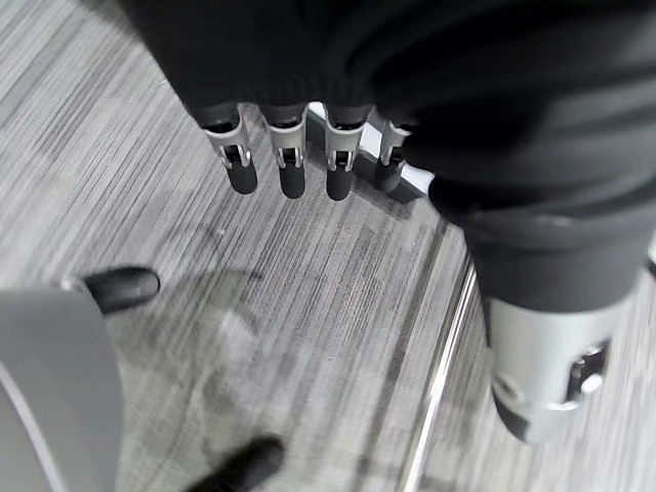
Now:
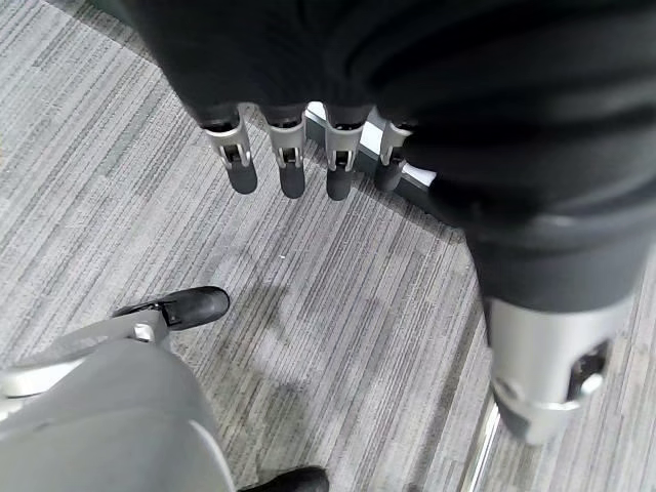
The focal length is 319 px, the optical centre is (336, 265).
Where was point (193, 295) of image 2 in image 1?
[112, 277]
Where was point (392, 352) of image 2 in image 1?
[340, 329]
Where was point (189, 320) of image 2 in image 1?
[109, 303]
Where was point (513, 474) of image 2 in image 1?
[456, 435]
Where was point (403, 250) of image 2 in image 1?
[352, 226]
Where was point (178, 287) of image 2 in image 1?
[96, 266]
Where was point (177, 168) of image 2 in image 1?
[89, 127]
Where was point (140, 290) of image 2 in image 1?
[48, 271]
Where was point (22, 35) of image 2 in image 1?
out of view
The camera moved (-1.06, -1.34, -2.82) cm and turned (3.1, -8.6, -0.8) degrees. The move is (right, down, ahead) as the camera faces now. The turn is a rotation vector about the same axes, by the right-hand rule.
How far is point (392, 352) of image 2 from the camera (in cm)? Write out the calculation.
In image 1: (340, 329)
Lens distortion: small
With the camera's turn undone = (340, 329) rotated by (-3.1, 8.6, 0.8) degrees = (388, 349)
Shift in x = 388 - 392 = -4 px, too small to triangulate
Depth by eye: about 67.8 cm
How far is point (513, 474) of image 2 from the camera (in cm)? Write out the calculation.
In image 1: (456, 435)
Lens distortion: small
With the camera's turn undone = (456, 435) rotated by (-3.1, 8.6, 0.8) degrees = (517, 474)
Shift in x = 517 - 513 = 4 px, too small to triangulate
Depth by eye: about 73.2 cm
